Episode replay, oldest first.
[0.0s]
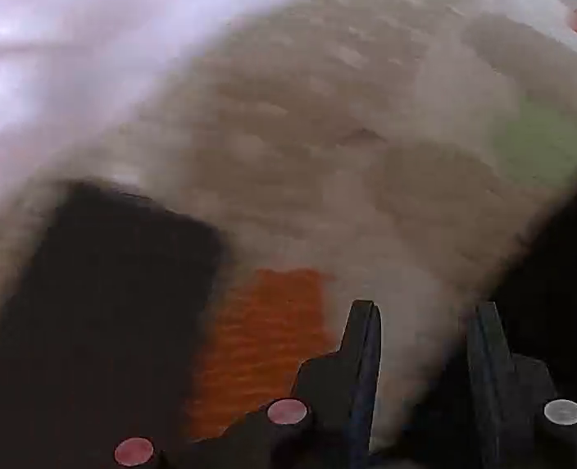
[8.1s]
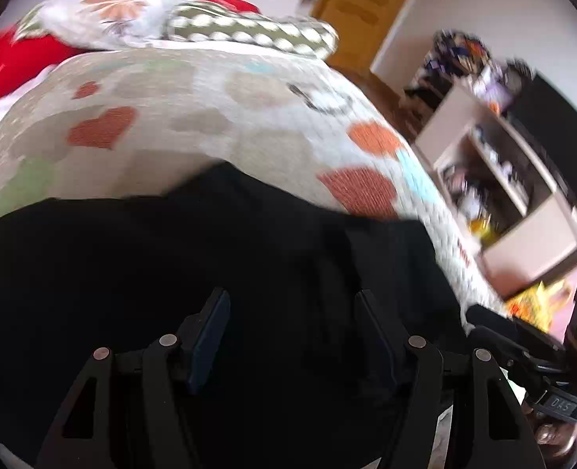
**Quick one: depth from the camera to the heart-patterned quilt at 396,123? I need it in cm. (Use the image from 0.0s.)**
Its depth is about 25.3 cm.

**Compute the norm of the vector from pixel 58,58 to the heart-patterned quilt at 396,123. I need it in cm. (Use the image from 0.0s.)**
Around 18.8 cm, point to point.

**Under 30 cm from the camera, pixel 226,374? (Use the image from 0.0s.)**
yes

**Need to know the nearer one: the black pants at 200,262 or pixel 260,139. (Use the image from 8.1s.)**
Looks like the black pants at 200,262.

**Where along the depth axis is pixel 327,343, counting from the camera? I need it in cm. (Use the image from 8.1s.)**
14.3 cm or so.

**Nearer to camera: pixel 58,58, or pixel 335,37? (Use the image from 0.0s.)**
Pretty sure it's pixel 58,58.

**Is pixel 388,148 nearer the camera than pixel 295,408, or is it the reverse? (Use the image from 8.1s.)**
Pixel 295,408 is closer.

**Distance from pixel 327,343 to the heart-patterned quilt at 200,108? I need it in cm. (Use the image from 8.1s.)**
Roughly 27.5 cm.

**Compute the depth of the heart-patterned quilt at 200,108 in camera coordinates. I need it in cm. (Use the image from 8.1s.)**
Estimated at 24.8 cm.

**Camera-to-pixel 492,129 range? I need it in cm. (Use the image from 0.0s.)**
The depth is 26.3 cm.

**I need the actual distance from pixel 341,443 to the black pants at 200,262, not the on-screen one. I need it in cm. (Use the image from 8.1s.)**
About 13.8 cm.

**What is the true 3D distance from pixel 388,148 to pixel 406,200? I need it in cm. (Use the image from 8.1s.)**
The distance is about 8.7 cm.

